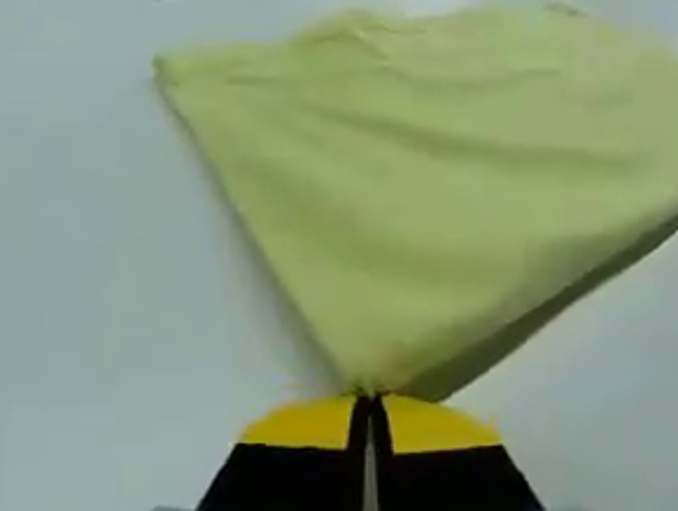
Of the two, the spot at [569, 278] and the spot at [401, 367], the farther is the spot at [569, 278].
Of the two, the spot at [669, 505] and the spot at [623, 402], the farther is the spot at [623, 402].
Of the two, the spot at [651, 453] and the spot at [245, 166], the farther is the spot at [245, 166].
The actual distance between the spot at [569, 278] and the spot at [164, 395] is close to 0.14 meters.
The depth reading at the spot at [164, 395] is 0.14 meters.
